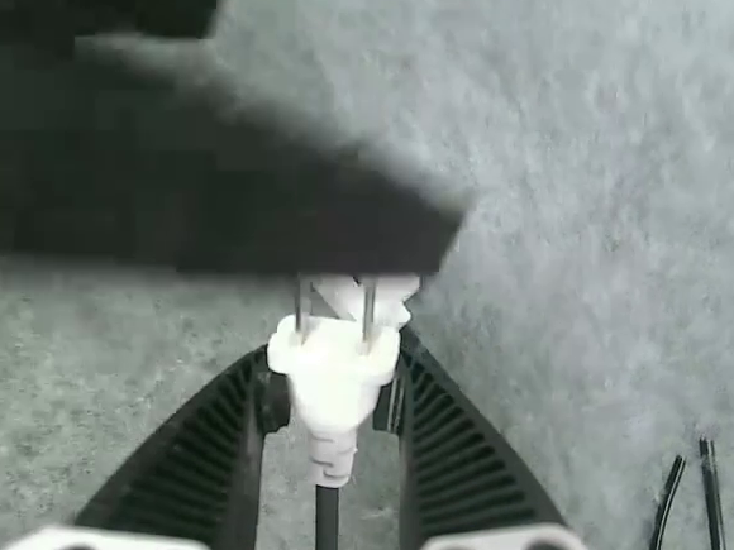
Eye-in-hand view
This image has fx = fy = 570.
### What's the front-to-back distance from the surface at <327, 325> to the surface at <609, 48>, relative to the camera?
0.132 m

### Work out how far the white two-prong plug at pixel <329, 379> is from the camera's viewpoint.
0.115 m

### Which one is more distant from the lens: the surface at <91, 334> or the surface at <389, 28>?
the surface at <389, 28>

### Can you tell how far the surface at <478, 154> is from the camera?
0.230 m

### Depth difference? the surface at <489, 414> vs. the surface at <429, 488>.
0.131 m

